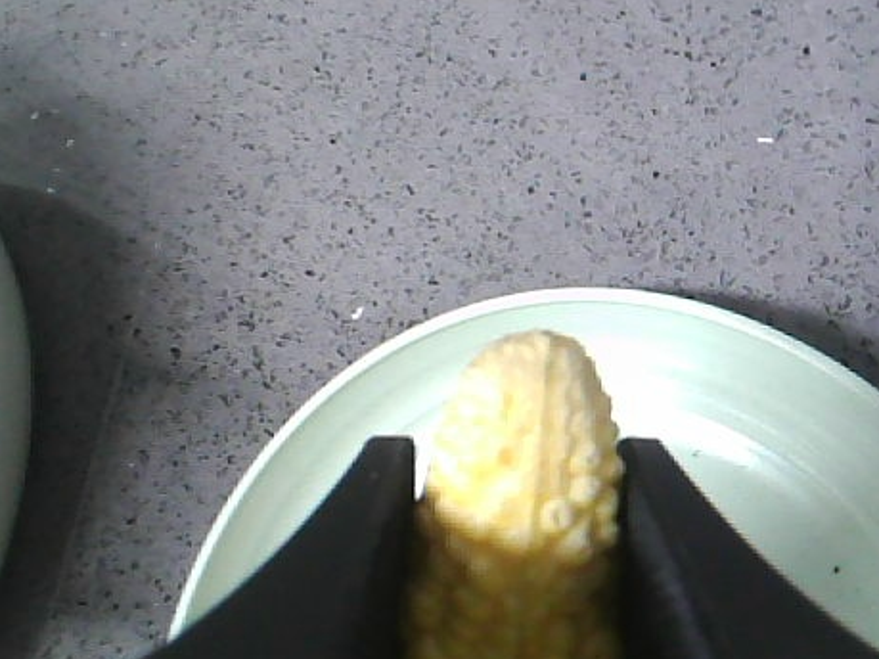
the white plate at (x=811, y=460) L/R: Right
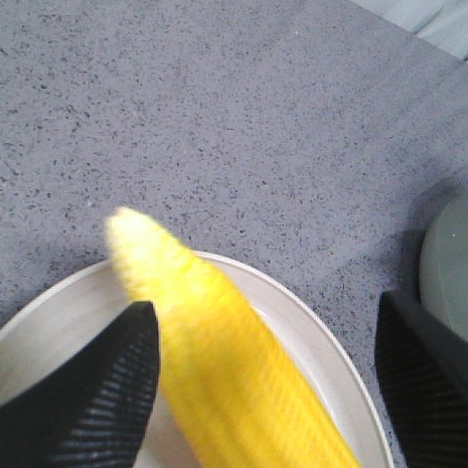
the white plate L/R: Left
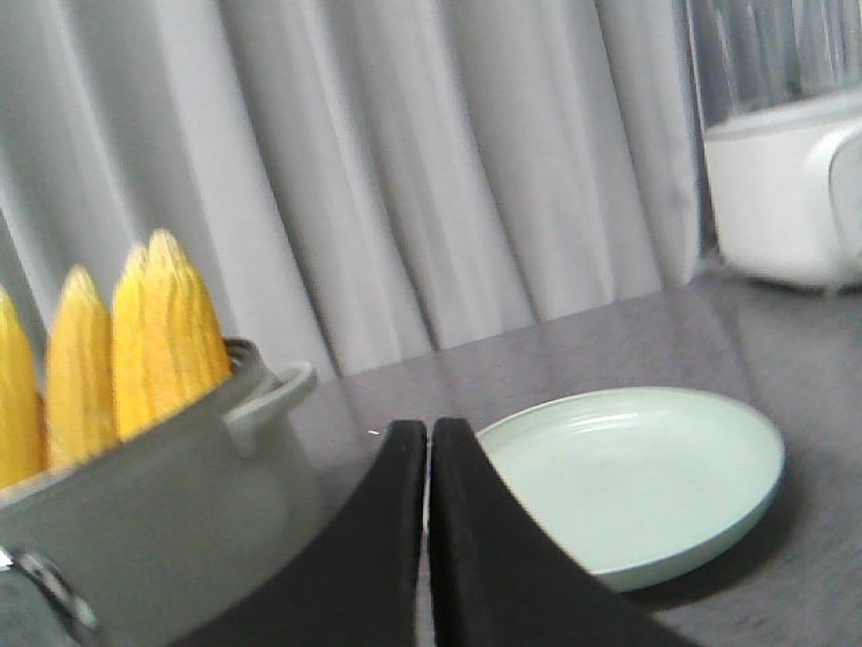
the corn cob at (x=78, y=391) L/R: Left
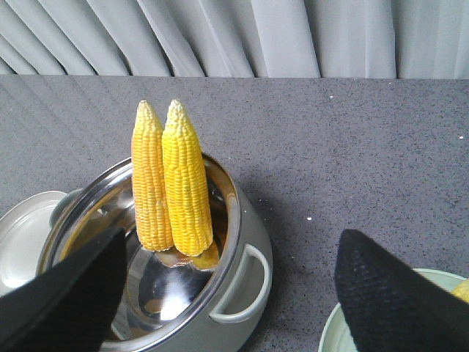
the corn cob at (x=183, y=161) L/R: Left
